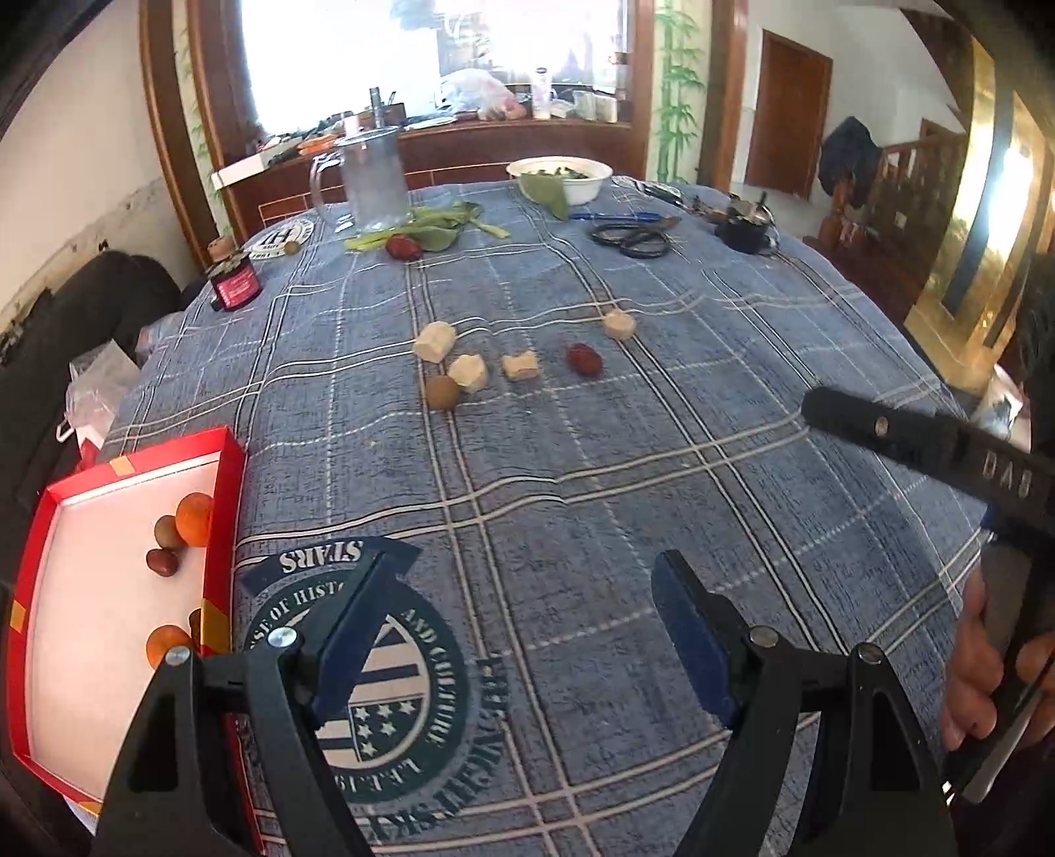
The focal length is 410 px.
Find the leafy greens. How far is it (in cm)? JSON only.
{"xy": [429, 227], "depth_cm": 41.4}
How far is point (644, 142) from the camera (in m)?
0.78
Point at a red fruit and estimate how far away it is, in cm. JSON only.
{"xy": [584, 359], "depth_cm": 27.1}
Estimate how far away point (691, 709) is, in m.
0.14
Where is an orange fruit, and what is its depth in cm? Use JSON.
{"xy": [195, 518], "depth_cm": 17.6}
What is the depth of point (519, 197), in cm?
52.8
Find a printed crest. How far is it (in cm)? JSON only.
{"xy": [395, 691], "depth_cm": 15.2}
